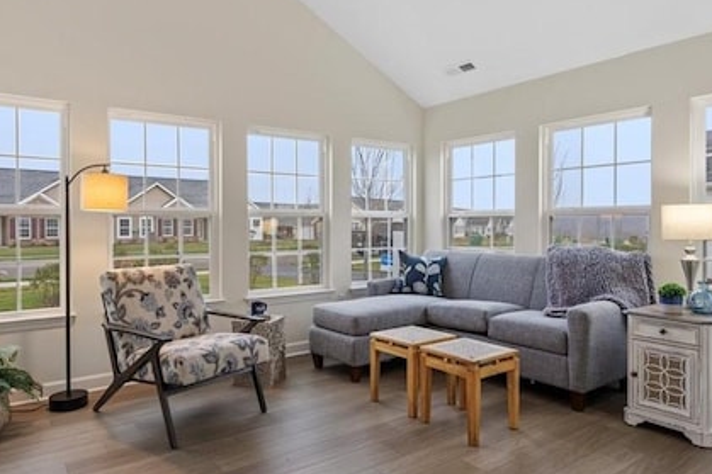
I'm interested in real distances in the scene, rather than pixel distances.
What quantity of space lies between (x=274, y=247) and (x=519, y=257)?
211 centimetres

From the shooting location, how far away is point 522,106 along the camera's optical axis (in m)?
4.75

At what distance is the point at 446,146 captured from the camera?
544 centimetres

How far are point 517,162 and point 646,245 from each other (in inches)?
50.4

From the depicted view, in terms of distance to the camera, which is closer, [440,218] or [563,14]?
[563,14]

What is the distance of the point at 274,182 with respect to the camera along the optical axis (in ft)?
14.8

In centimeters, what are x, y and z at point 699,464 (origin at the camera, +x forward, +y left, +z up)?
(268, -168, -112)

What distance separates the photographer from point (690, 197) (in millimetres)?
3756

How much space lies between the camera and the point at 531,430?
303cm

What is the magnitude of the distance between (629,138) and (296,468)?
136 inches

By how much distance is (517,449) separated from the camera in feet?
9.09

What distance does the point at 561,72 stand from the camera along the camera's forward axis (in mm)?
4457

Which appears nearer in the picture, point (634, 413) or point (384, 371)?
point (634, 413)

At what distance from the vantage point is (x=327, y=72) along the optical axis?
4758mm

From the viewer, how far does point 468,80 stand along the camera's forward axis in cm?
491

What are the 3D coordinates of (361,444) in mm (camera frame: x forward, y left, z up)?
(2790, -21, -1103)

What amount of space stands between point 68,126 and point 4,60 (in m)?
0.53

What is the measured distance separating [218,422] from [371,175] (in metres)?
2.94

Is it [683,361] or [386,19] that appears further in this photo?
[386,19]

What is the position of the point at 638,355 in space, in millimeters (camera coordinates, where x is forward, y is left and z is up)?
(3169, -1645, -696)

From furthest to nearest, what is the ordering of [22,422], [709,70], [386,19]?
[386,19] > [709,70] > [22,422]

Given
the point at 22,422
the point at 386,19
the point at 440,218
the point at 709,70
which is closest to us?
the point at 22,422

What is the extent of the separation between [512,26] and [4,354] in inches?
164
